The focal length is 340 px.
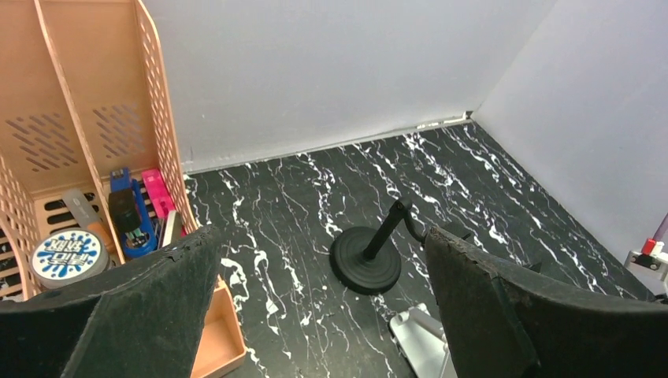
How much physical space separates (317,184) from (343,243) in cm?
13.4

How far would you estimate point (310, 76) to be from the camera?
55.6cm

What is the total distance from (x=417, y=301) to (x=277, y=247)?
0.22m

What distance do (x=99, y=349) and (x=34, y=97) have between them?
16.41 inches

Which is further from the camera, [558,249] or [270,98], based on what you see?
[558,249]

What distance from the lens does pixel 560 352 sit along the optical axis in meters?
0.06

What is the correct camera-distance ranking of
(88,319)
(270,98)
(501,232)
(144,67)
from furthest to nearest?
(501,232), (270,98), (144,67), (88,319)

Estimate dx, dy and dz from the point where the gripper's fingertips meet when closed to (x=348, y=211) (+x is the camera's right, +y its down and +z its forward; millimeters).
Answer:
(38, 16, 435)

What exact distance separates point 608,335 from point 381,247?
441 millimetres

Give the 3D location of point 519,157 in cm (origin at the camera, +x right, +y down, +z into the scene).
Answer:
(47.3, -8.7, 83.2)

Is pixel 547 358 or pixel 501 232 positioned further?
pixel 501 232

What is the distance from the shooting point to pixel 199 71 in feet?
1.50

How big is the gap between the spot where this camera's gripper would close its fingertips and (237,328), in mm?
273

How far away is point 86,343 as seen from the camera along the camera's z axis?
0.07 meters

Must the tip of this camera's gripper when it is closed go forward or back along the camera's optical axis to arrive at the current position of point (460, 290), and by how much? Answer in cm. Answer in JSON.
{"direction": "back", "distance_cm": 3.7}

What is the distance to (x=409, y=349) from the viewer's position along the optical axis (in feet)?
1.47

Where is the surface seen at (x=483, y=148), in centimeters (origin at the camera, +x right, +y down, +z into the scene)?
(37.8, -10.6, 81.9)

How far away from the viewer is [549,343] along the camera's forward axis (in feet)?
0.22

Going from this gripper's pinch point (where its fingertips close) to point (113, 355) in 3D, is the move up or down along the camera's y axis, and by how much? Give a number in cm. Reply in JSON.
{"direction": "down", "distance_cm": 1.8}

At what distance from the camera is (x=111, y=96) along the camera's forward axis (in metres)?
0.40

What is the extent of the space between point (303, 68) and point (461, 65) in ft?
1.29

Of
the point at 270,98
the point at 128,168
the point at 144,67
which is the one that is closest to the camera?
the point at 144,67

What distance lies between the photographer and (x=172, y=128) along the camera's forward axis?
0.36m

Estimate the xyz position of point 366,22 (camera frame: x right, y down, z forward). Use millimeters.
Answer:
(60, -267, 532)

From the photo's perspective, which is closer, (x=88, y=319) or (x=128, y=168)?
(x=88, y=319)

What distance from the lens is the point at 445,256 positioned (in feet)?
0.41

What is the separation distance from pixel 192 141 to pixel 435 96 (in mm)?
533
